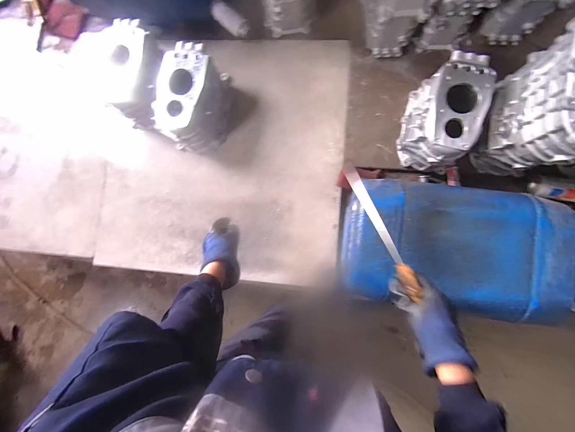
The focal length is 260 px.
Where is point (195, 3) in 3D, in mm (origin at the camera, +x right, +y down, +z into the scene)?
(-275, -633, 774)

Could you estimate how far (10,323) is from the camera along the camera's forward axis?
4.417 feet

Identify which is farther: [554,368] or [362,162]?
[554,368]

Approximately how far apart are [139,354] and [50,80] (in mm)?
1129

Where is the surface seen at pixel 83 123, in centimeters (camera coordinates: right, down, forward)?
(-72.0, -32.5, 91.5)

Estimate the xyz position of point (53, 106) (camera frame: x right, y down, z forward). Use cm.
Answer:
(-83.3, -38.8, 92.3)

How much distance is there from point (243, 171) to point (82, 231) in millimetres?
593

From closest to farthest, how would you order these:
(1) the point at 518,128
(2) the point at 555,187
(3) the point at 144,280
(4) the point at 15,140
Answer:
(1) the point at 518,128 → (2) the point at 555,187 → (4) the point at 15,140 → (3) the point at 144,280

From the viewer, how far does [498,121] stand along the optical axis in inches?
26.42

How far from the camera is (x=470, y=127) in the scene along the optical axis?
633 millimetres

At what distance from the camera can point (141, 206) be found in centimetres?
86.7

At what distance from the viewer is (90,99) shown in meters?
0.918

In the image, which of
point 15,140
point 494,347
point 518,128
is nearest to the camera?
point 518,128

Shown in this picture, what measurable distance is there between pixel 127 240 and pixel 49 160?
1.490ft

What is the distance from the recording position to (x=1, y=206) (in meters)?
0.904

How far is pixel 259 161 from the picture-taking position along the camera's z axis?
0.833 meters

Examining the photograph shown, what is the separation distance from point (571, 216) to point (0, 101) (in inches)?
67.23

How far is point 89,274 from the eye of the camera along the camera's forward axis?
133.1 centimetres

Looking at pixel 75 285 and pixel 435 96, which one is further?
pixel 75 285

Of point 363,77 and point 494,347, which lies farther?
point 494,347

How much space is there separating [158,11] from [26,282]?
4.915 feet

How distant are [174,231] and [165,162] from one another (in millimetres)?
232

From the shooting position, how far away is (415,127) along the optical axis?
69.5 cm
